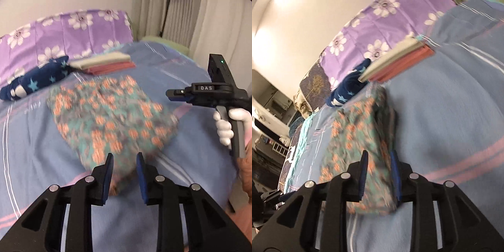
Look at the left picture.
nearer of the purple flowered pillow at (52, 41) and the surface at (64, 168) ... the surface at (64, 168)
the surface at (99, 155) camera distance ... 192 mm
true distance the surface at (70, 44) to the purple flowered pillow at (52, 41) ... 161 mm
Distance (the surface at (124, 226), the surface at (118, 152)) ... 124 mm
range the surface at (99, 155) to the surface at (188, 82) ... 444 mm
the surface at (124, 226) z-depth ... 129 mm
